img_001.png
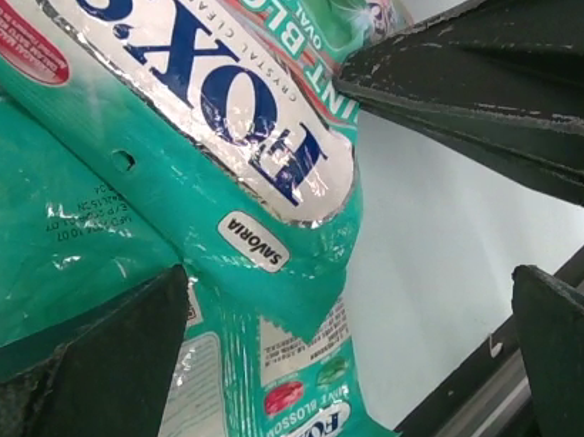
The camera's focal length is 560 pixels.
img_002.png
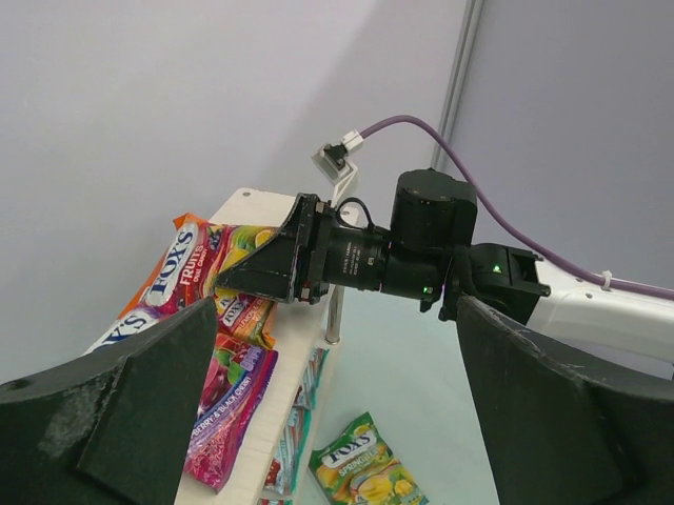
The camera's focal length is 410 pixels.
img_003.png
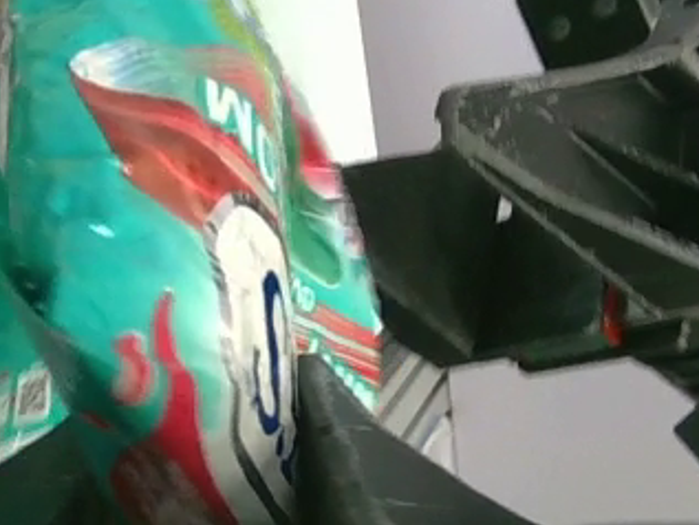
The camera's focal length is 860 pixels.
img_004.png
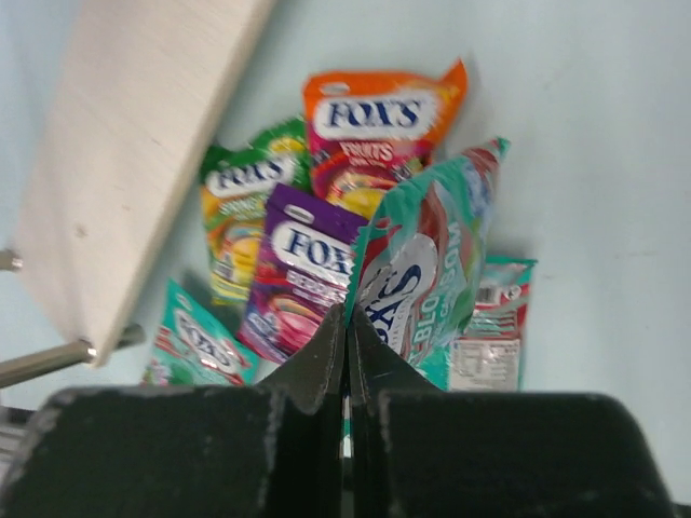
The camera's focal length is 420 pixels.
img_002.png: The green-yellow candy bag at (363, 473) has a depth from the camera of 62.8 centimeters.
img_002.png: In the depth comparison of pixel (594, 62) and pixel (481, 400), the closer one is pixel (481, 400).
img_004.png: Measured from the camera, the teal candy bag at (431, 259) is 17.5 centimeters away.
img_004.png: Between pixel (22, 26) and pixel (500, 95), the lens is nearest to pixel (500, 95).
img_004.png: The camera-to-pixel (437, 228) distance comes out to 17.9 centimeters.
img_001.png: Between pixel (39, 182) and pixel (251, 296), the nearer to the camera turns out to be pixel (39, 182).
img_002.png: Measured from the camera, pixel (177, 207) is 72.9 centimeters away.
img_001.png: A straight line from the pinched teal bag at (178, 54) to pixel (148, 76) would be 0.9 centimeters long.
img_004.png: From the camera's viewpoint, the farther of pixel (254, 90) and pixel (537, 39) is pixel (254, 90).
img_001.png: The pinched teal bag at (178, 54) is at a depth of 13.8 centimeters.
